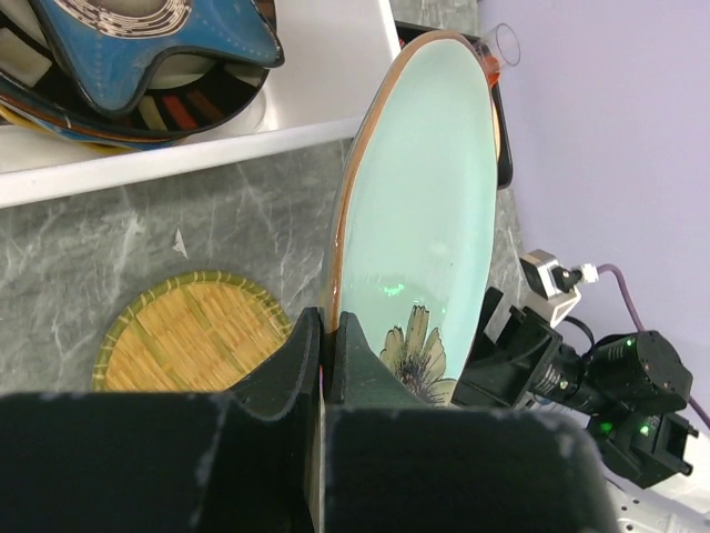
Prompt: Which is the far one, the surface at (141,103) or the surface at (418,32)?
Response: surface at (418,32)

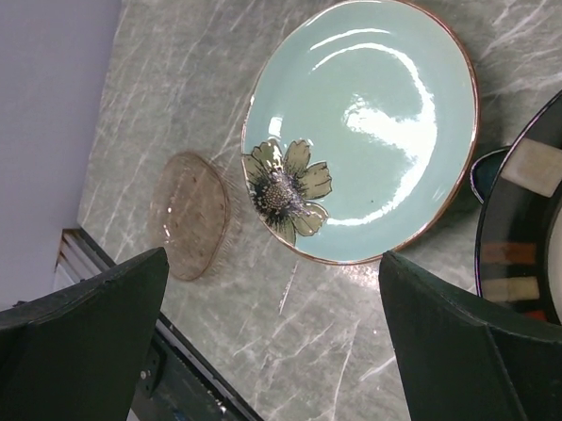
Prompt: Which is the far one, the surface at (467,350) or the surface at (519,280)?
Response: surface at (519,280)

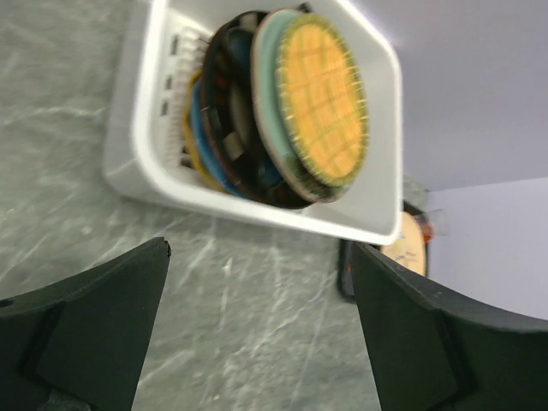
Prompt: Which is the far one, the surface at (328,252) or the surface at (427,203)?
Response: surface at (427,203)

